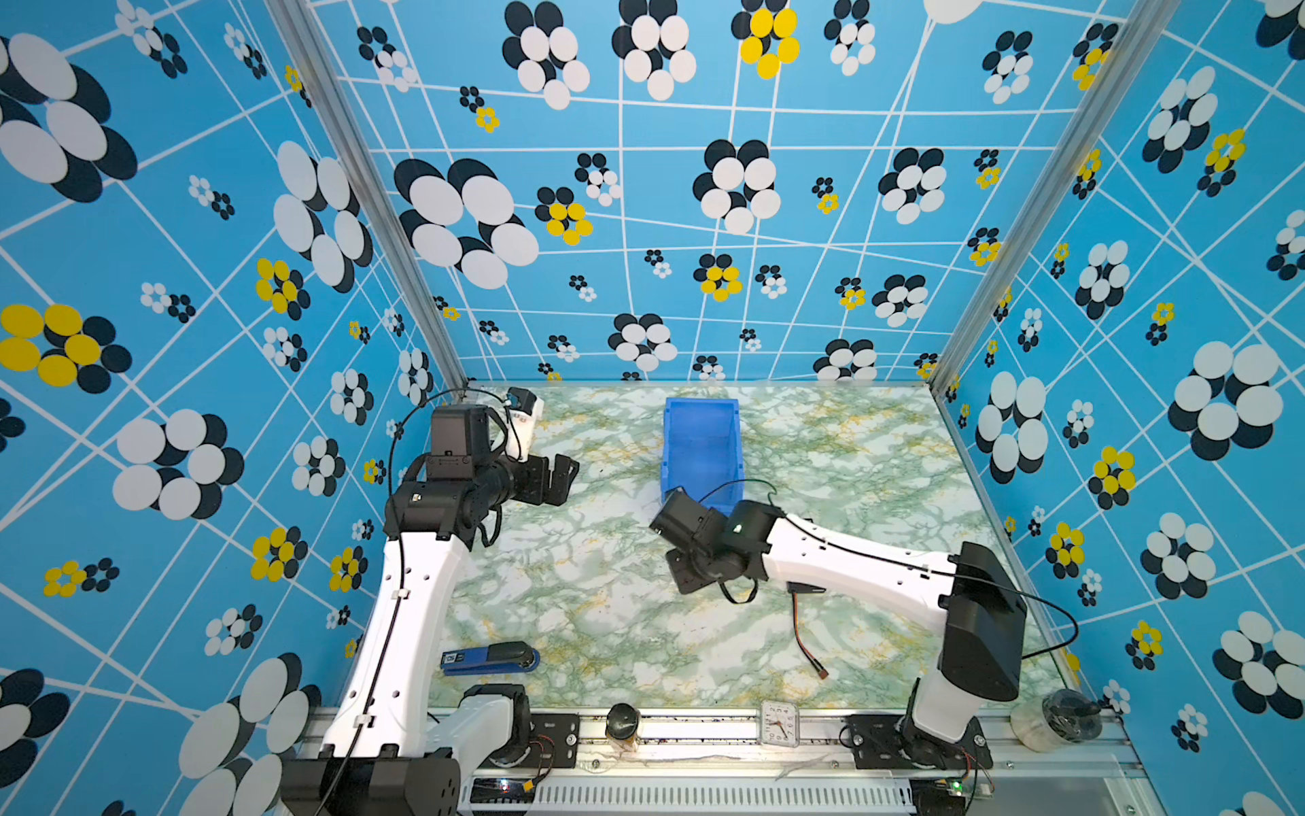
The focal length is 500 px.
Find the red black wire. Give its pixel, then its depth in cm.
(817, 666), 81.6 cm
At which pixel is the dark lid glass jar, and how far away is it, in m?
(622, 721), 0.683 m
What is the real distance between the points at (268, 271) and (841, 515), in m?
1.02
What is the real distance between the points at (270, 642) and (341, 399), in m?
0.38
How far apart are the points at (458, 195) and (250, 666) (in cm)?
79.9
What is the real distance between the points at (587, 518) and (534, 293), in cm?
49.3
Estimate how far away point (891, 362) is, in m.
1.21
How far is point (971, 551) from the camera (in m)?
0.47
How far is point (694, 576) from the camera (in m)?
0.71
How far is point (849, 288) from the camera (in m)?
1.07
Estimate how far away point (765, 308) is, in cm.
110.1
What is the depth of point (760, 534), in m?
0.55
